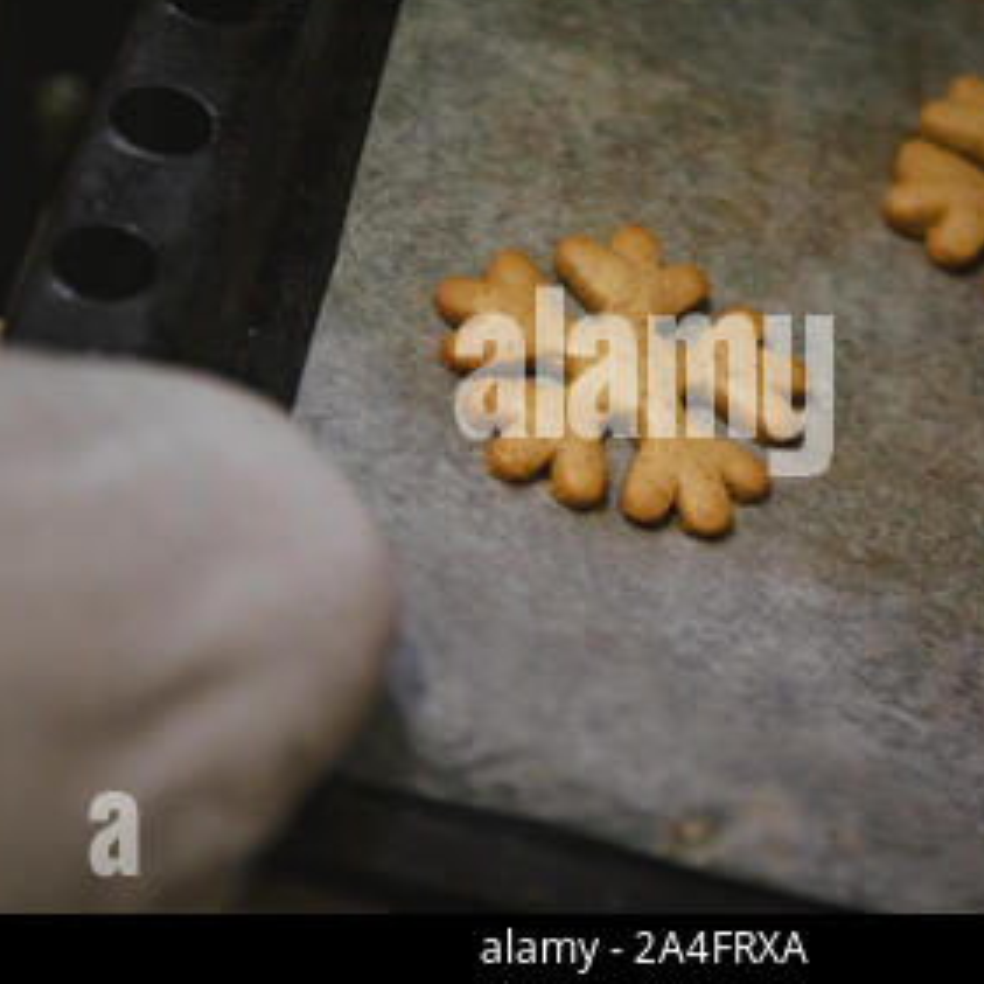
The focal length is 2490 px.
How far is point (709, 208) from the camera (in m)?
0.545
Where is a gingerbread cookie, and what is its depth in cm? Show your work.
Pixel: (649, 411)
Edge pixels: (442, 285), (768, 474)
Apparent span = √((768 - 442)² + (474 - 285)²) = 377 px
True span ≈ 7.6 cm
Depth = focal length × true span / apparent span = 2490 × 7.6 / 377 = 50.2 cm
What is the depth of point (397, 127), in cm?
53.4
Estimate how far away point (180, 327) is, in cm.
46.9
